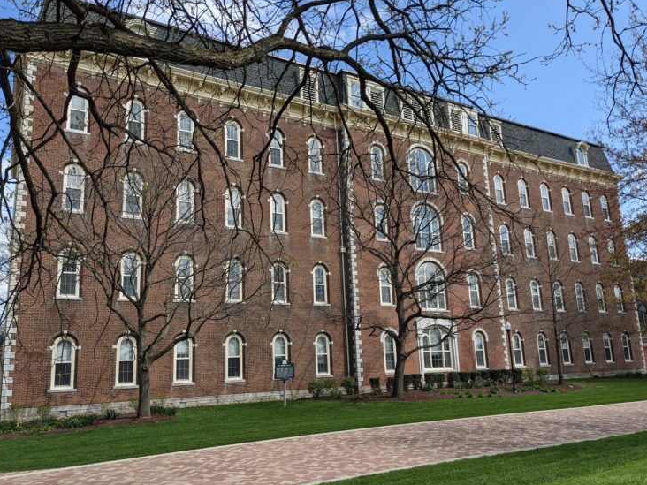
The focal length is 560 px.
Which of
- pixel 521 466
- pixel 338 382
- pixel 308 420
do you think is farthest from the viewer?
pixel 338 382

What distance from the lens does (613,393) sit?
2319 cm

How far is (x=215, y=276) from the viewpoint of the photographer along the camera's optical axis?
891 inches

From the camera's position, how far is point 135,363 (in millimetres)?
22202

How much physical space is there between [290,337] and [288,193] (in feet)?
22.9

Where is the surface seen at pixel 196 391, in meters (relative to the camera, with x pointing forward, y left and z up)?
(23.22, 5.28, -6.22)

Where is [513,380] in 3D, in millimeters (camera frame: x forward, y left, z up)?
(24934, -8538, -6181)

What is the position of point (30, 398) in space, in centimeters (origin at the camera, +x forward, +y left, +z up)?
(1989, 1042, -556)

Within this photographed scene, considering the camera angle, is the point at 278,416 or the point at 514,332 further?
the point at 514,332

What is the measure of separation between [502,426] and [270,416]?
797 centimetres

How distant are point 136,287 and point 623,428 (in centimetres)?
1799

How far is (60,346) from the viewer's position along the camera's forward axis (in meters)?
20.9

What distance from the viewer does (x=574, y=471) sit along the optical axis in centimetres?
771

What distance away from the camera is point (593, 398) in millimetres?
20987

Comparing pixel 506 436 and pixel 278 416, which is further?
pixel 278 416

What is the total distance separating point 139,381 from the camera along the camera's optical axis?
64.9ft

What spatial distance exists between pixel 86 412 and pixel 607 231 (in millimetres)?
19804

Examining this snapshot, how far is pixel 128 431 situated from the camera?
51.5 ft

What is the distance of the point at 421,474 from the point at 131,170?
604 cm

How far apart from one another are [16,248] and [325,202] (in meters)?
15.0

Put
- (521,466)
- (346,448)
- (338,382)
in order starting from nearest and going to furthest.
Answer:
(521,466)
(346,448)
(338,382)

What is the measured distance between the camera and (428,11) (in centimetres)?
565

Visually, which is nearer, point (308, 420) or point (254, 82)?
point (308, 420)
